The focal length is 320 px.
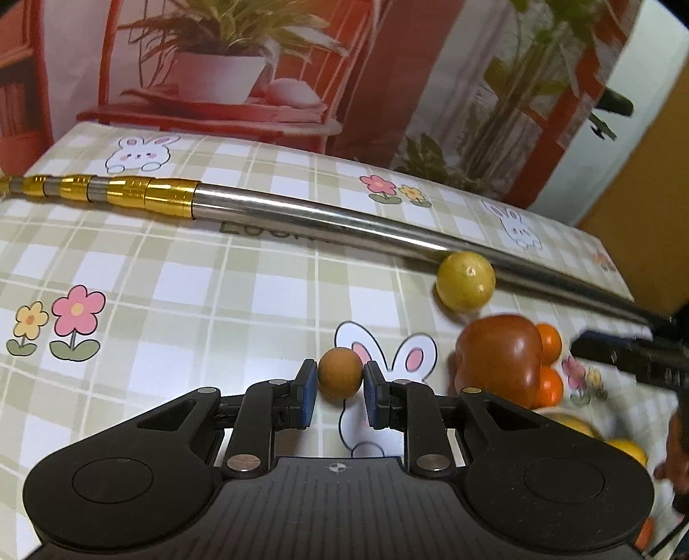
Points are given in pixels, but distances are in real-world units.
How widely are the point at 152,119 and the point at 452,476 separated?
0.589 metres

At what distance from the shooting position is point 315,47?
37.9 centimetres

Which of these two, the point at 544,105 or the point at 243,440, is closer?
the point at 243,440

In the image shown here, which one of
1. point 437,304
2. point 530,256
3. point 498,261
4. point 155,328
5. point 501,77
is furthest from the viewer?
point 501,77

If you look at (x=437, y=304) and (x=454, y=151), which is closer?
(x=437, y=304)

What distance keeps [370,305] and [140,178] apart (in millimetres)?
204

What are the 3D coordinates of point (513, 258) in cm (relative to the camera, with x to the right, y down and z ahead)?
(17.0, -3.2, 27.5)

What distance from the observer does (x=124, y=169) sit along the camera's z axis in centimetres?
24.6

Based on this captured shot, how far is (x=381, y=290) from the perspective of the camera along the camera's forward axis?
0.240m

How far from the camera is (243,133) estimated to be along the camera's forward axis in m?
0.477

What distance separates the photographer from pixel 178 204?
21.2cm

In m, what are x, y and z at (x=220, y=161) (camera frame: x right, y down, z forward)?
(-0.117, -0.131, 0.289)

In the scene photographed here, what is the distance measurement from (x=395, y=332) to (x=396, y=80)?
17.27 inches

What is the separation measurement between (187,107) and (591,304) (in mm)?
654

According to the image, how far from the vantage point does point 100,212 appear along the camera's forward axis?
0.206 m

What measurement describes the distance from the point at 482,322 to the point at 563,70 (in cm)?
60.4

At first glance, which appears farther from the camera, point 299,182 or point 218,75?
point 218,75

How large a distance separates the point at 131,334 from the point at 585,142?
1212 mm

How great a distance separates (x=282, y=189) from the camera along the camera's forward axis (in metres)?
0.283

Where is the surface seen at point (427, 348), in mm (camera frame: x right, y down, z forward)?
(64, 40, 219)

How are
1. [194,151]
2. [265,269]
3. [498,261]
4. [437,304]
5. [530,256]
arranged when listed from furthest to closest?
[530,256], [194,151], [498,261], [437,304], [265,269]

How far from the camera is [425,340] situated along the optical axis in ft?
0.731

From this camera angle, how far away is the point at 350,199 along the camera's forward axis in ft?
0.997
